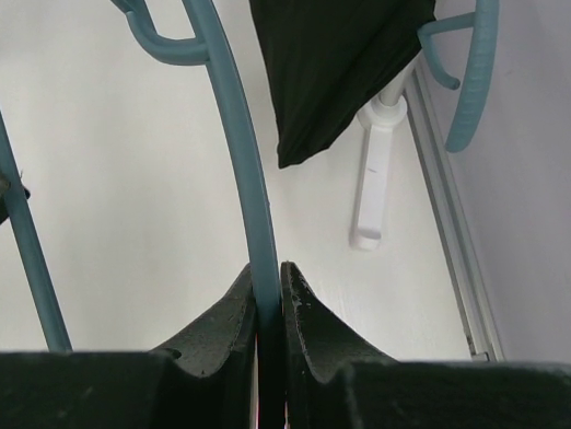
What's the distance to the point at (417, 334) from the camera position? I need it in centimetres.
~50.1 cm.
Which has more distance from the camera: the point at (290, 117) or the point at (163, 22)?
The point at (163, 22).
quick q: the point at (83, 254) under 26 cm from the cam?
Nope.
Find the distance between the point at (481, 166) and the camera. I need it in centimetres.
~52.5 cm.
